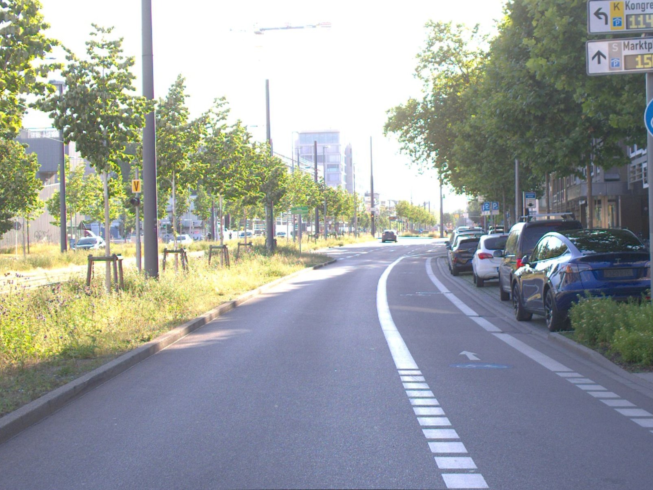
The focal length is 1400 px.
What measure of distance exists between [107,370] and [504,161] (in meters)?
45.2

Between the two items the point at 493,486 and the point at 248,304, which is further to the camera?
the point at 248,304

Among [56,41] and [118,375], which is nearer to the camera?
[118,375]

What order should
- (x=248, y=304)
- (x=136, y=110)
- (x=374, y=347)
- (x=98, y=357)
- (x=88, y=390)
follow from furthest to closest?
(x=248, y=304), (x=136, y=110), (x=374, y=347), (x=98, y=357), (x=88, y=390)

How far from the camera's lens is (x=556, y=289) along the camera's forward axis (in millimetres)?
22869

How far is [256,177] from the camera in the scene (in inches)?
1941

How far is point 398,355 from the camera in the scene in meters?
17.8

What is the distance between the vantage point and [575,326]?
881 inches

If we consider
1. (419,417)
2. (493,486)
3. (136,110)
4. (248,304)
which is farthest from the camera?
(248,304)

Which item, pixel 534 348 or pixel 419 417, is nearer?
pixel 419 417

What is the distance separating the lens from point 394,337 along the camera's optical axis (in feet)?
69.3

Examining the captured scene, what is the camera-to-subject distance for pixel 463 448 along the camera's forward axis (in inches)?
386

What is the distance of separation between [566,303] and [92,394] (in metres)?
11.1

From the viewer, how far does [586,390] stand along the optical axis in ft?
45.0

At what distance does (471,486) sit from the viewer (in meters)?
8.30

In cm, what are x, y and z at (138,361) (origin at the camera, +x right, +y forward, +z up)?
(-210, 1565, -130)

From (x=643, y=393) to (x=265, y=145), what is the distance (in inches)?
1834

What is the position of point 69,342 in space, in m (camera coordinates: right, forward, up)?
(-3.03, 16.52, -1.15)

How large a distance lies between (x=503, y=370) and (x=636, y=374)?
148cm

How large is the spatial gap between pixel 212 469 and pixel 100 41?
19.4 m

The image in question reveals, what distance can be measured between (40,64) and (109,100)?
907 cm

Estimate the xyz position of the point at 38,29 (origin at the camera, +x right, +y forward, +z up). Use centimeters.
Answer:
(-351, 1706, 261)

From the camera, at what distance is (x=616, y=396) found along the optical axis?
43.7ft
